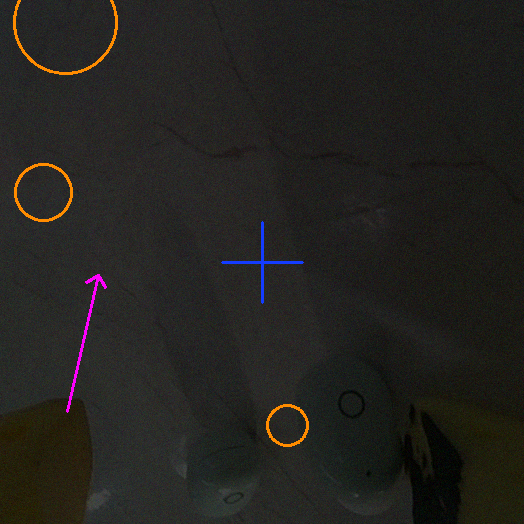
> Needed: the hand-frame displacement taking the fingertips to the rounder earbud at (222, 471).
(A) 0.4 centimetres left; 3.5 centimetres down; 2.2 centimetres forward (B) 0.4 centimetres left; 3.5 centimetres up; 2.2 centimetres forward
A
